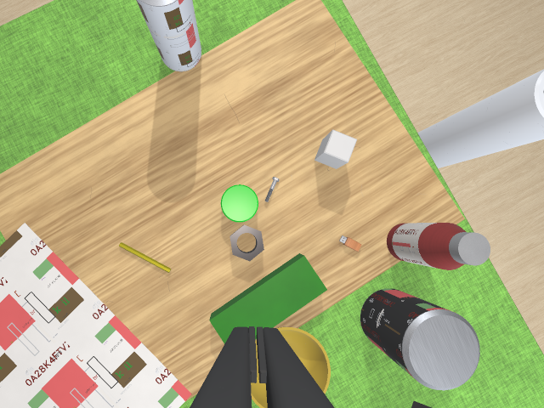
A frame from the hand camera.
Judging by depth only, is the plug seen at [350, 243] nearer to the viewer than the can seen at [422, 338]? True or false? -> false
Judging by depth only, is the bottle seen at [437, 245] nearer to the viewer than the bolt seen at [271, 188]? True or false? -> true
Judging by depth only, is point [528, 234] nearer to the viewer than point [191, 87]? True or false? -> false
Judging by depth only, is the nut seen at [246, 253] nearer to the viewer than point [407, 365]? True or false? -> false
Between the can seen at [422, 338] and point [528, 234], how far is it? Tell me briefly. -> ~48.6 inches
What is the direct line distance between the bottle seen at [437, 245] and the block seen at [270, 298]? Tell me briefly. -> Approximately 7.2 inches.
Point [125, 315] to the nut seen at [246, 253], how far? Answer in a sentence. -> That's roughly 6.7 inches.
